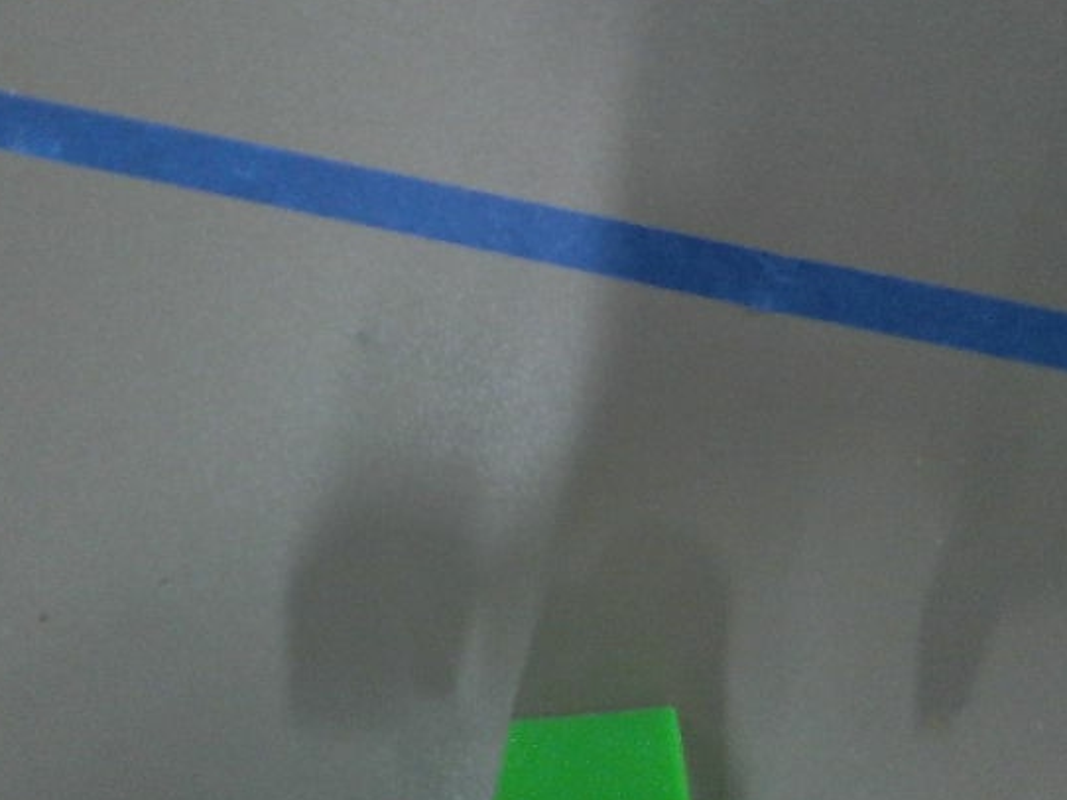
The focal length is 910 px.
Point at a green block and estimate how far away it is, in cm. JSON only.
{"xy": [613, 765], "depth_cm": 14.4}
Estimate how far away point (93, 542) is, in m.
0.169
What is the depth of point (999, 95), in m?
0.155
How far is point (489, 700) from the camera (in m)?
0.169
